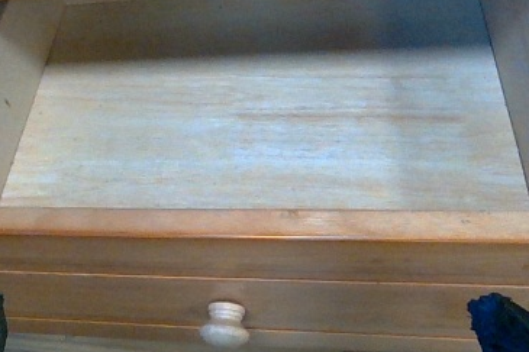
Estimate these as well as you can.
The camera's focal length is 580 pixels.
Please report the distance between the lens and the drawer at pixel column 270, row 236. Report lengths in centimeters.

23.0 centimeters

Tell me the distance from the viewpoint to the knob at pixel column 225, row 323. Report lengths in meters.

0.283 meters

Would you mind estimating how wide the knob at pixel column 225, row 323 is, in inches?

0.7 inches

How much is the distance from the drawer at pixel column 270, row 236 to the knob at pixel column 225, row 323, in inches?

2.9 inches

